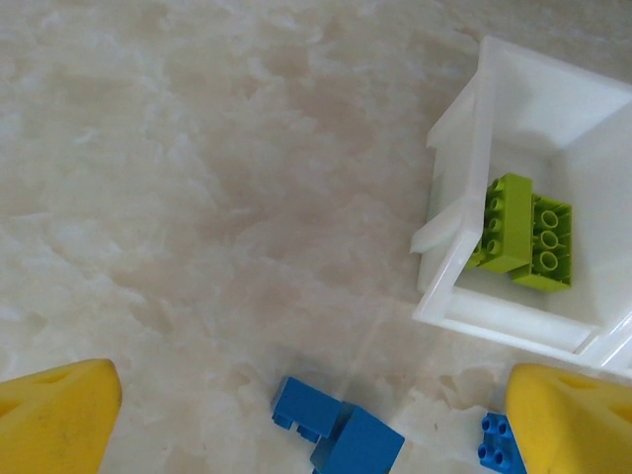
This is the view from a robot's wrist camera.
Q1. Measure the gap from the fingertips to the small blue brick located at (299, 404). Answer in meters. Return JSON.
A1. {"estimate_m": 0.12}

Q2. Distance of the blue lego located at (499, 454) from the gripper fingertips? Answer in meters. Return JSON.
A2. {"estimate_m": 0.19}

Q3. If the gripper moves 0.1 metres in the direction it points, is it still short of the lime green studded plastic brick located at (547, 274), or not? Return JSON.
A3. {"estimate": true}

